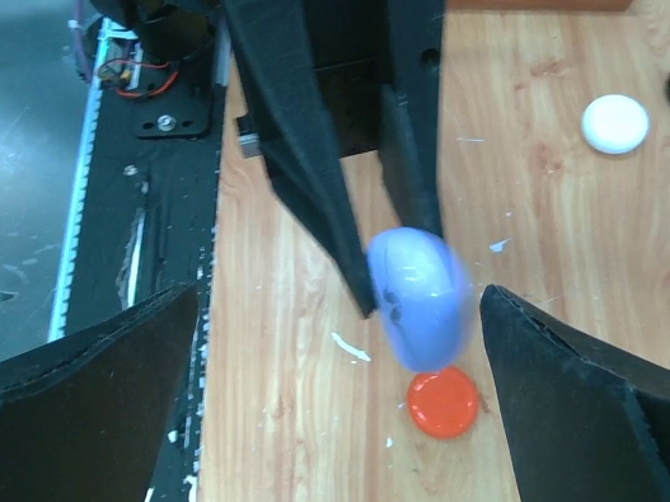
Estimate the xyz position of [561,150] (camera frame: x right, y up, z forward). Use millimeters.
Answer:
(185, 82, 392)

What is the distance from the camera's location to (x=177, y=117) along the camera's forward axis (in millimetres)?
433

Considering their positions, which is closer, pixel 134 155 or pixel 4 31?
pixel 134 155

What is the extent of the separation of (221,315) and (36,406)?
0.316 m

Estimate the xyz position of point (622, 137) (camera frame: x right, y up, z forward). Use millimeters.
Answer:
(224, 88, 370)

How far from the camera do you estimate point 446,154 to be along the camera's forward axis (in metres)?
0.403

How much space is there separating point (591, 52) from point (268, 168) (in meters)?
0.351

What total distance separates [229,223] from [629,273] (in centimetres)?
31.5

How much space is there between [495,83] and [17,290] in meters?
0.435

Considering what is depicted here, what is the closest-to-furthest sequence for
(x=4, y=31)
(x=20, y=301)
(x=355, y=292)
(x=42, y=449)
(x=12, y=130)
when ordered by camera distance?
(x=42, y=449)
(x=355, y=292)
(x=20, y=301)
(x=12, y=130)
(x=4, y=31)

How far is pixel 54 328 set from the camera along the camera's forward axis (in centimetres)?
40.1

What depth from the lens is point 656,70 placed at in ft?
1.309

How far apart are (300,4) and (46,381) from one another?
118mm

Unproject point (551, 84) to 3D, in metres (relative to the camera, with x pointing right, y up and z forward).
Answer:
(0.185, 0.142, 0.408)

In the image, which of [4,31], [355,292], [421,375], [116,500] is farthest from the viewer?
[4,31]

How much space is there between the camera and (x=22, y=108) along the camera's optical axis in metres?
0.461

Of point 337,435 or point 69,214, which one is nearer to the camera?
point 337,435

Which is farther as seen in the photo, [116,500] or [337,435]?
[337,435]

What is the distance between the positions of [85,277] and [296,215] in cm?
27.9

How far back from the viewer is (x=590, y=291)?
0.361m

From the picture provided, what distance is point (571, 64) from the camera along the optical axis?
0.410 meters

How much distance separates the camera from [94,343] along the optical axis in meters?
0.099

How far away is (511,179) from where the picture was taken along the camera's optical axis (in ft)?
1.281
